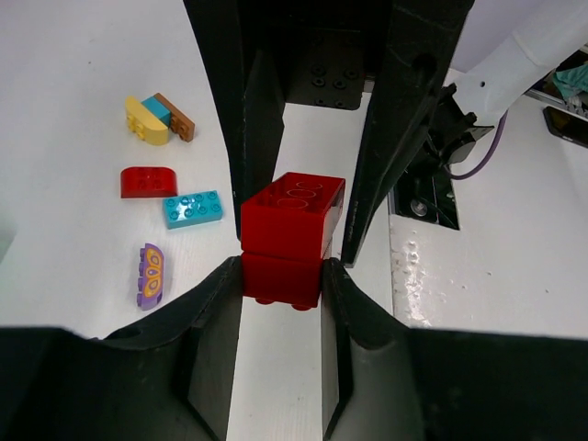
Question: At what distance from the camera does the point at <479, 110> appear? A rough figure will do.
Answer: The depth is 43 centimetres.

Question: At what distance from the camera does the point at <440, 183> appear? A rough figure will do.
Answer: The depth is 59 centimetres.

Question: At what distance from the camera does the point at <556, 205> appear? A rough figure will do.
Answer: The depth is 67 centimetres.

